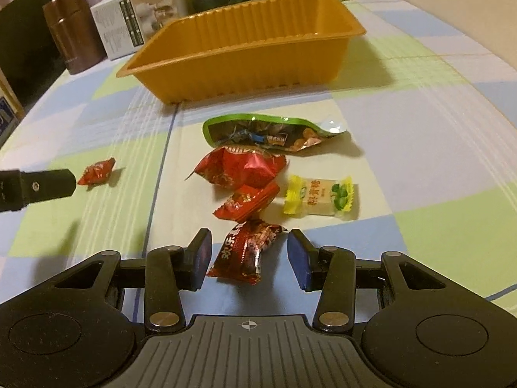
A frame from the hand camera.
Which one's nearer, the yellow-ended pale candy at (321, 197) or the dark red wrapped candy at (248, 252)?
the dark red wrapped candy
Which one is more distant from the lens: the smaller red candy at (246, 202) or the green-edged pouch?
the green-edged pouch
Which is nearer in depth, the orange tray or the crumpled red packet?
the crumpled red packet
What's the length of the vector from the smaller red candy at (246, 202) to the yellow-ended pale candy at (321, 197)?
~4.8 centimeters
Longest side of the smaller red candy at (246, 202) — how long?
~4.1 centimeters
